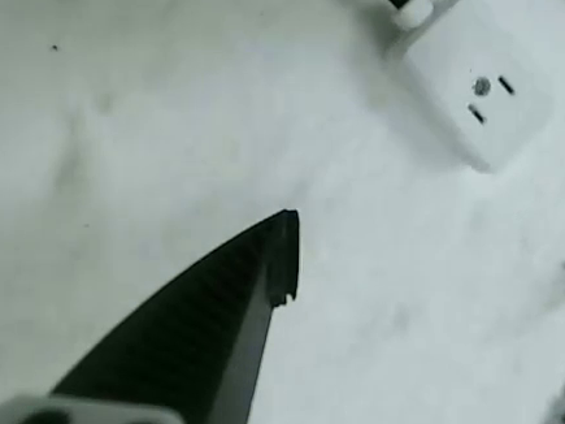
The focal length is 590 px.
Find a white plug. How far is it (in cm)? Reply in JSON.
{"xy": [463, 68], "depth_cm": 17.0}
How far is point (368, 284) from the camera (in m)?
0.20
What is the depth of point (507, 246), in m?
0.20
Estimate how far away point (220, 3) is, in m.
0.18
